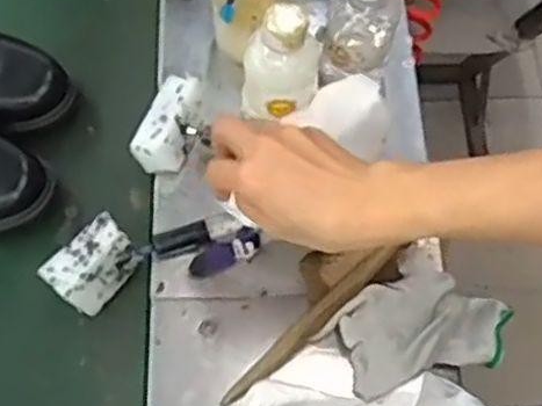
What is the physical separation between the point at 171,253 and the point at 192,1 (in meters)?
0.261

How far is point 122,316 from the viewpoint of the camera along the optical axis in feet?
2.014

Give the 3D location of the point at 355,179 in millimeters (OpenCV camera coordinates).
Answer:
(51, -14, 461)

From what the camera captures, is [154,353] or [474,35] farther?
[474,35]

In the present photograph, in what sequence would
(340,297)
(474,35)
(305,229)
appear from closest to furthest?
(305,229), (340,297), (474,35)

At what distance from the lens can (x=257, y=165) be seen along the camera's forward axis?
467 mm

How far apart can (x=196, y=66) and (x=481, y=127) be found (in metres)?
1.019

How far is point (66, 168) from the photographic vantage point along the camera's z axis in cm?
67.4

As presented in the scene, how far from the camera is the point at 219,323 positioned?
0.599 m

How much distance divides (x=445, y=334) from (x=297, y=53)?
0.231 metres

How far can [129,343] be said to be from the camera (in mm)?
606

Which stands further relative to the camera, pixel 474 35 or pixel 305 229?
pixel 474 35

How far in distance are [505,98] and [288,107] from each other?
44.28 inches

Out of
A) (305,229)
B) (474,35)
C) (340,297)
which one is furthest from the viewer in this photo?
(474,35)

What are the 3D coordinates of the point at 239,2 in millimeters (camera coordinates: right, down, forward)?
(-27, -175, 666)

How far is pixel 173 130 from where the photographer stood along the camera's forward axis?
24.34 inches

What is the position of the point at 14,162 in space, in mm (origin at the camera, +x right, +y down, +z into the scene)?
(-215, -34, 643)

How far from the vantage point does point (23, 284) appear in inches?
25.03

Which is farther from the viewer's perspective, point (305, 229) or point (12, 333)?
point (12, 333)

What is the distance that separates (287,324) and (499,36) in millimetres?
814

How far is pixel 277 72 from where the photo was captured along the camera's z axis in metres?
0.580

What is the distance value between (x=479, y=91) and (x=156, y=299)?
1135mm

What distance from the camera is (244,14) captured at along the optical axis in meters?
0.667
